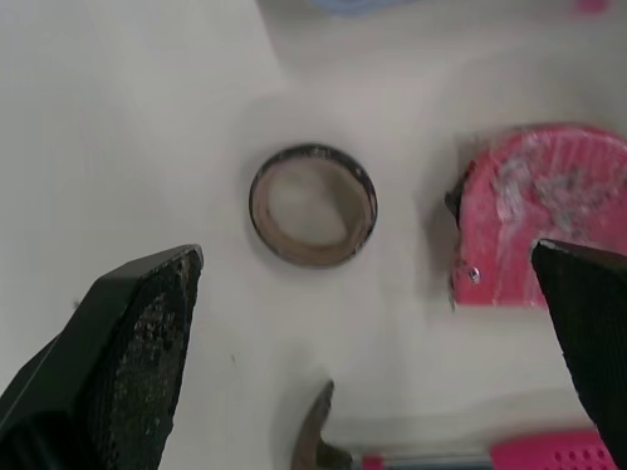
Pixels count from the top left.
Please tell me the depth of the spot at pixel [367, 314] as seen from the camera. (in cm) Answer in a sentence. The camera is 17 centimeters from the spot at pixel [367, 314].
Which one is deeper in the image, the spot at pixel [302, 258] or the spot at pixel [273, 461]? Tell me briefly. The spot at pixel [273, 461], I'd say.
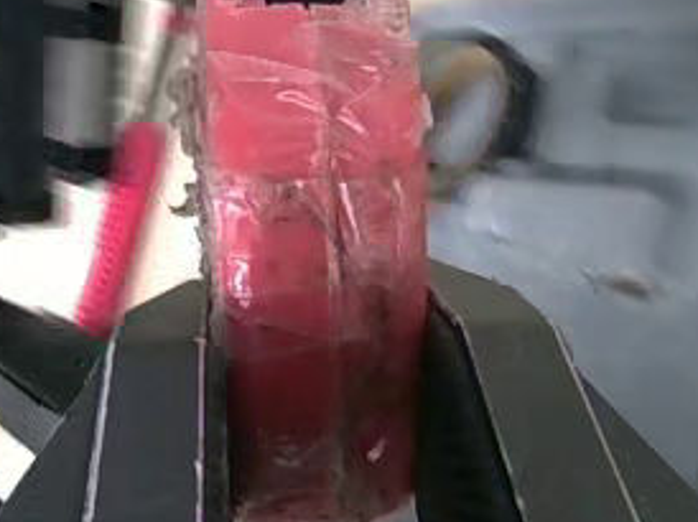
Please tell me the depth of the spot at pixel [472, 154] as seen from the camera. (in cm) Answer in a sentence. The camera is 24 centimeters from the spot at pixel [472, 154].
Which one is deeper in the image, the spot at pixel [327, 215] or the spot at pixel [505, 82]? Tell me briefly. The spot at pixel [505, 82], I'd say.
